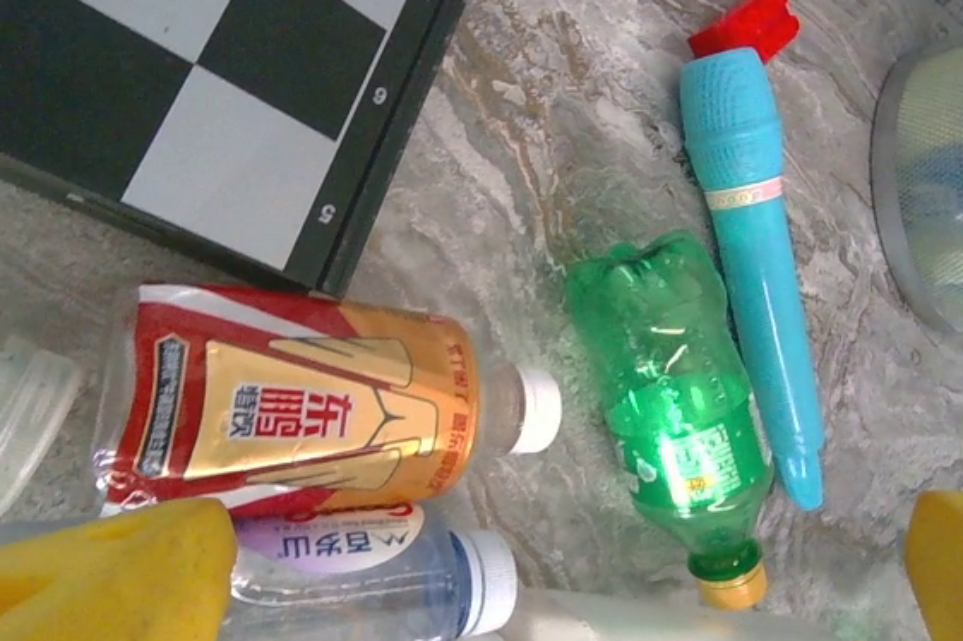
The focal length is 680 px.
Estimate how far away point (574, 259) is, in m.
0.29
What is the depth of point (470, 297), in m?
0.26
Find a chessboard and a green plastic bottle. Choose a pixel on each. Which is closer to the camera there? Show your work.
Chessboard: at (223, 38), depth ≈ 17.4 cm
Green plastic bottle: at (648, 309), depth ≈ 24.5 cm
Comparison: 17.4 < 24.5
Closer: chessboard
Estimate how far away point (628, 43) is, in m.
0.32
